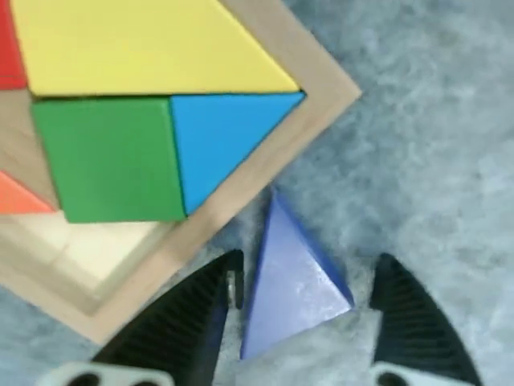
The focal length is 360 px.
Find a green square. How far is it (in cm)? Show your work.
Location: (109, 146)
Opposite edges: (49, 162), (176, 157)
Span in pixels = sqrt((176 - 49)^2 + (162 - 157)^2) = 127 px
Real span ≈ 3.5 cm
Distance = focal length * real span / span in pixels = 360 * 3.5 / 127 = 9.9 cm
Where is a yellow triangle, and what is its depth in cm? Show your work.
Location: (86, 47)
Opposite edges: (21, 47), (262, 47)
Span in pixels = 262 - 21 = 241 px
Real span ≈ 5.9 cm
Distance = focal length * real span / span in pixels = 360 * 5.9 / 241 = 8.8 cm
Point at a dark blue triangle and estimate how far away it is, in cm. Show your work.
Location: (300, 289)
Opposite edges: (256, 274), (350, 292)
Span in pixels = sqrt((350 - 256)^2 + (292 - 274)^2) = 96 px
Real span ≈ 3.3 cm
Distance = focal length * real span / span in pixels = 360 * 3.3 / 96 = 12.4 cm
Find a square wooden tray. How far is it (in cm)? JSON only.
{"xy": [90, 275], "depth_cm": 12.4}
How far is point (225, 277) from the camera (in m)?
0.11
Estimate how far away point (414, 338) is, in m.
0.08
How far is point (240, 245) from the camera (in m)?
0.12
